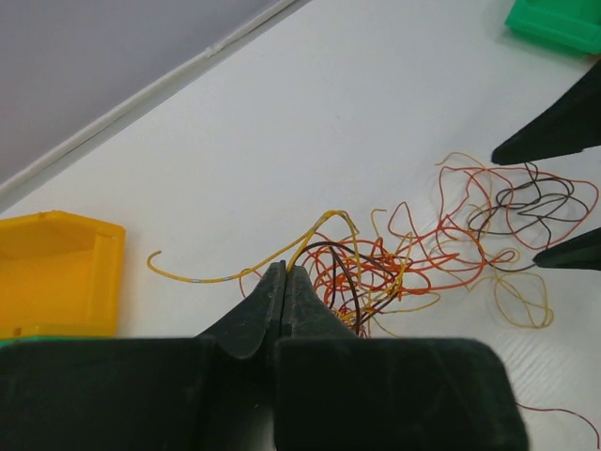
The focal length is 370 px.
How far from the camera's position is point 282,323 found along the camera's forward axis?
8.6 cm

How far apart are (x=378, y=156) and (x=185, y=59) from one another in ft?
1.078

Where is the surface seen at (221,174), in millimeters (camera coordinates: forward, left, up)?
(454, 101, 70)

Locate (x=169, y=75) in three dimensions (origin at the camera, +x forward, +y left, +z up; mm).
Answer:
(533, 195, 226)

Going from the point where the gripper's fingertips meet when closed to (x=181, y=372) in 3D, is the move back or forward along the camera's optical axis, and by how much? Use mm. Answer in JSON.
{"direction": "back", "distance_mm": 117}

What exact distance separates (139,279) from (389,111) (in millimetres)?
366

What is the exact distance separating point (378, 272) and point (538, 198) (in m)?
0.202

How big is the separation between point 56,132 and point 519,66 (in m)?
0.627

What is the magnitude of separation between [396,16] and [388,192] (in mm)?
301

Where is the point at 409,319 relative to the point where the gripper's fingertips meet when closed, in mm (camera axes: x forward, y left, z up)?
(219, -113, -73)

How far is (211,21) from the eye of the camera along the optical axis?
531mm

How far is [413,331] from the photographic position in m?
0.363

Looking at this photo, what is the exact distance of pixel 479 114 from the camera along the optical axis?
461 millimetres

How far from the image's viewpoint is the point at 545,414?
1.073 ft

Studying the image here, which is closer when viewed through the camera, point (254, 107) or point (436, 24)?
point (254, 107)

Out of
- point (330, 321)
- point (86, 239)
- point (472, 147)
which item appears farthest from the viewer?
point (472, 147)

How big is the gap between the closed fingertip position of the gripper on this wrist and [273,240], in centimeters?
26.6

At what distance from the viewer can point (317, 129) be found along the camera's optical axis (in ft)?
1.543

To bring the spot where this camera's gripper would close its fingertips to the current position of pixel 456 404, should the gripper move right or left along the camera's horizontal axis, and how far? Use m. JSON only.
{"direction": "right", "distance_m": 0.018}

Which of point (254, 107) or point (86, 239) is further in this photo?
point (254, 107)

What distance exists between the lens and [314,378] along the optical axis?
31 millimetres

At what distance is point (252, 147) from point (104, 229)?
7.71 inches

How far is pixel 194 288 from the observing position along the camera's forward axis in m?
0.398

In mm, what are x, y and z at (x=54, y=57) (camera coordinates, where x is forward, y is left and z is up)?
(425, 290, 202)

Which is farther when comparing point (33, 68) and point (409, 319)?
point (33, 68)

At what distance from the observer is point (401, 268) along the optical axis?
0.389m

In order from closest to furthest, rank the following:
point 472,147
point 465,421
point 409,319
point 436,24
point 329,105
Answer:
point 465,421
point 409,319
point 472,147
point 329,105
point 436,24
